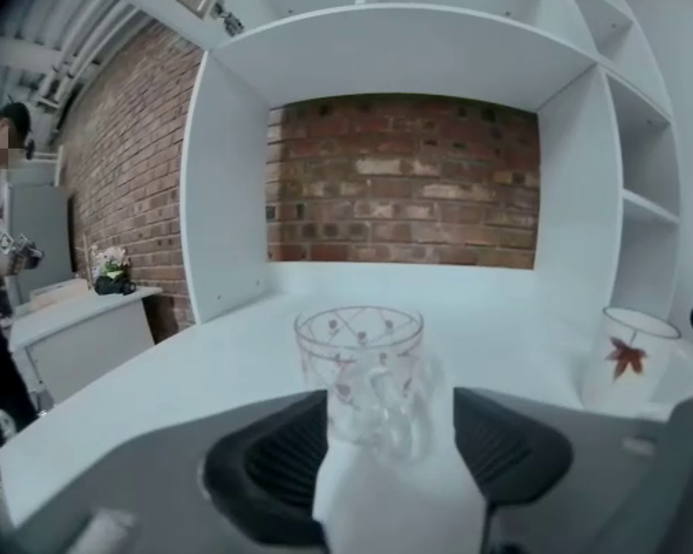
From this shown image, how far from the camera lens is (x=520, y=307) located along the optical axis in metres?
0.367

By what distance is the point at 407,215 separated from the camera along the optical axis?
52.8 centimetres

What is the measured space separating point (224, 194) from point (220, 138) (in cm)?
11.4

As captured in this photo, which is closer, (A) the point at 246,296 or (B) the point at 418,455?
(B) the point at 418,455

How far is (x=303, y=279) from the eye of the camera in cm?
54.1

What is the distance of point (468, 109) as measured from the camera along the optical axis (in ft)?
1.396

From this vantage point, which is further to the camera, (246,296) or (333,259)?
(333,259)

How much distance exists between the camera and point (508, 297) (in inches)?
16.58

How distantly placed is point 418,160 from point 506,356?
50.6 centimetres

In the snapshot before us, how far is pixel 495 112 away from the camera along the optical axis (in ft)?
1.329

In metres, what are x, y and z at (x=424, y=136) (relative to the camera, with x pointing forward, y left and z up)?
(0.474, -0.193, 0.381)

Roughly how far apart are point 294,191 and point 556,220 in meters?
0.671

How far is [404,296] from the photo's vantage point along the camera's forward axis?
19.05 inches

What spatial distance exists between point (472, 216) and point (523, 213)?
16.0 centimetres

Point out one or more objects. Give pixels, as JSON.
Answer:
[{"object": "glass", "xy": [359, 370]}]

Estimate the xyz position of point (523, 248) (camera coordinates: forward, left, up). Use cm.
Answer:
(46.3, -49.9, 9.2)

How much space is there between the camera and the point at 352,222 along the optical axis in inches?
22.28

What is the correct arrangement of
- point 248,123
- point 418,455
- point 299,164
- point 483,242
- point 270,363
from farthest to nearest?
point 299,164 > point 483,242 > point 248,123 > point 270,363 > point 418,455
